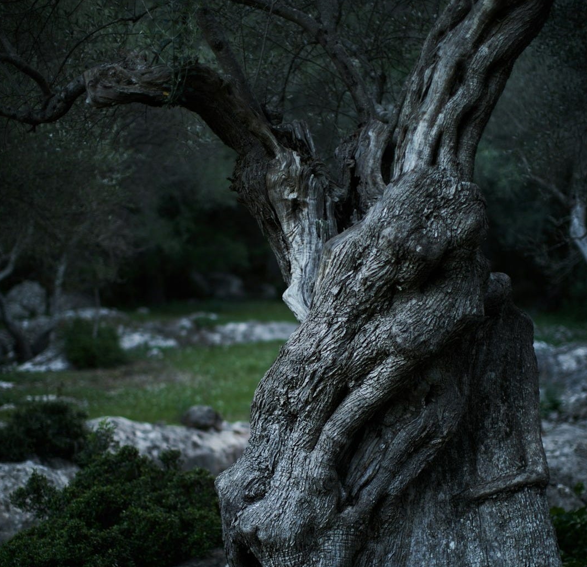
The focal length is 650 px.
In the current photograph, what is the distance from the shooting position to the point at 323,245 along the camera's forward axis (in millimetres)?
4680

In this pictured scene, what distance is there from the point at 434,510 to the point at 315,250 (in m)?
2.00

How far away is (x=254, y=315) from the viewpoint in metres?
24.8

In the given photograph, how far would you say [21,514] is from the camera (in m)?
6.45

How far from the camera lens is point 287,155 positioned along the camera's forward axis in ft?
16.2

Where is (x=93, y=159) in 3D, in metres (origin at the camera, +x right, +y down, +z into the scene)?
(-2.52, -1.55, 8.13)

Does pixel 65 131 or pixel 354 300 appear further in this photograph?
pixel 65 131

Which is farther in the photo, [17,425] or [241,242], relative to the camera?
[241,242]

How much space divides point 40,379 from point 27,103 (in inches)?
417

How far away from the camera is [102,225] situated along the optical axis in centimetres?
1119

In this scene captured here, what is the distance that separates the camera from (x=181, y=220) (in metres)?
22.0

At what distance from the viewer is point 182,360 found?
17.8m

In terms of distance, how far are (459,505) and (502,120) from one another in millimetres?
9635

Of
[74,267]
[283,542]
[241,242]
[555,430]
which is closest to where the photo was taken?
[283,542]

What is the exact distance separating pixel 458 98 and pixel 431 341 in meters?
1.72

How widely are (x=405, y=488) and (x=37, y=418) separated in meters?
5.02

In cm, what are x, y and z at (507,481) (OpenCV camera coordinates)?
(144, 133, 435)

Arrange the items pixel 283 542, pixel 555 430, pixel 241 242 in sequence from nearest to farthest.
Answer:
1. pixel 283 542
2. pixel 555 430
3. pixel 241 242

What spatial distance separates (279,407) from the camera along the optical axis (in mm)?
4269

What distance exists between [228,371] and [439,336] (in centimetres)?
1248

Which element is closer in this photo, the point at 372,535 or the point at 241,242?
the point at 372,535

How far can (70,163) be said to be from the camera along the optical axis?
8227 millimetres

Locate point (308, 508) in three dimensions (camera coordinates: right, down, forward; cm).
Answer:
(10, 140, 402)
